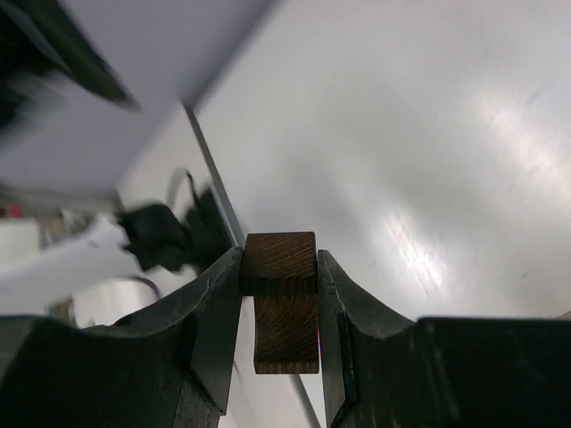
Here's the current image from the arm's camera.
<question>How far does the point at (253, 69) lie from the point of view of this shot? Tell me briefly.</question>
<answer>Roughly 554 millimetres.</answer>
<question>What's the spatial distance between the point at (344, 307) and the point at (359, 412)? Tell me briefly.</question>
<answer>That's roughly 25 millimetres.</answer>
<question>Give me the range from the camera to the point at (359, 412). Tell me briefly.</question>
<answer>I'd estimate 64 millimetres.</answer>
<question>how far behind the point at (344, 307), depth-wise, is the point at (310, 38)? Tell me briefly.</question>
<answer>The point at (310, 38) is farther by 401 millimetres.</answer>
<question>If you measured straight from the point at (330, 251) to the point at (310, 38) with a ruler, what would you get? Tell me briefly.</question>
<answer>Estimated: 295 millimetres.</answer>
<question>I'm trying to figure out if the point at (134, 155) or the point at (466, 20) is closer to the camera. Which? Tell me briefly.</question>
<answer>That's the point at (466, 20).</answer>
